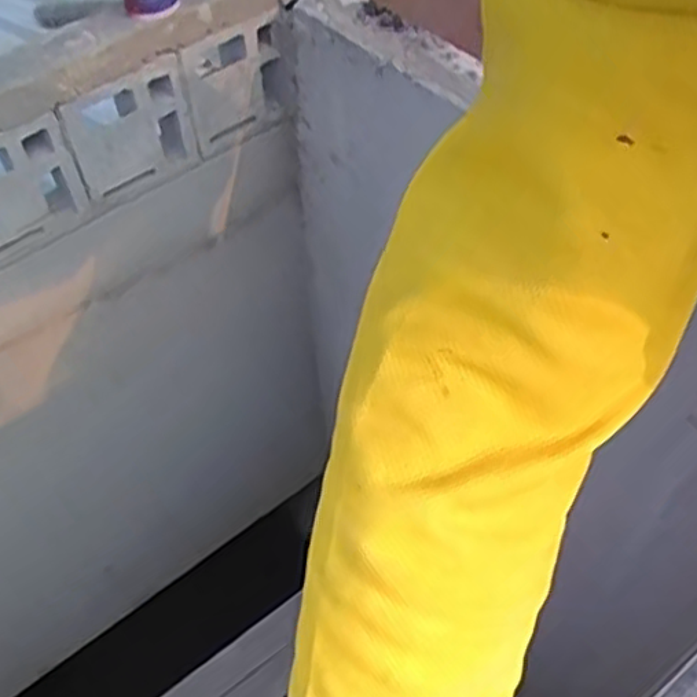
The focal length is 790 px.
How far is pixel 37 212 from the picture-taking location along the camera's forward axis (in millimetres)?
1277

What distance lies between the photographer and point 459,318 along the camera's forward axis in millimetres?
225

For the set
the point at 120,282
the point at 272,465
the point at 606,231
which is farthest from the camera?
the point at 272,465

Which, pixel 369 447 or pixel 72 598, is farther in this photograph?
pixel 72 598

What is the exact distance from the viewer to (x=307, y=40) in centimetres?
129.5

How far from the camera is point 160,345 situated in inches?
63.41

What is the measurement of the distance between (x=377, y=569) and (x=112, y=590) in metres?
1.898

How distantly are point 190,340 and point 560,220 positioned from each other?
1517 mm

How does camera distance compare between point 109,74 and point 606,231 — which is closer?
point 606,231

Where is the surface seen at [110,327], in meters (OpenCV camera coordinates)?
(-0.442, -0.037, 1.465)

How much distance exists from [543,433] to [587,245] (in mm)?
58

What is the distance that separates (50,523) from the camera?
1.707 metres

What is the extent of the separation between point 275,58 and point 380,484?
4.097 feet

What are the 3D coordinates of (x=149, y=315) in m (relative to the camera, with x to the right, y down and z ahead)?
(-0.382, -0.062, 1.512)

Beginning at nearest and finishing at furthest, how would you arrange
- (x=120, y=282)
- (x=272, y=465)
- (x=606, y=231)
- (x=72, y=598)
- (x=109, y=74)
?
1. (x=606, y=231)
2. (x=109, y=74)
3. (x=120, y=282)
4. (x=72, y=598)
5. (x=272, y=465)

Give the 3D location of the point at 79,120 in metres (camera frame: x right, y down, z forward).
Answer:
(-0.398, -0.335, 1.184)

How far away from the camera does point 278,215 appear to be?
1.640 meters

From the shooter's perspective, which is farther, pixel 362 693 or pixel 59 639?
pixel 59 639

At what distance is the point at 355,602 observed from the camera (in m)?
0.231

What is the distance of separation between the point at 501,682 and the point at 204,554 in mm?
1967

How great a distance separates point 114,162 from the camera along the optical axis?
1267 millimetres

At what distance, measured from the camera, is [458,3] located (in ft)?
3.614

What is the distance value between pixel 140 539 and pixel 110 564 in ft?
0.303
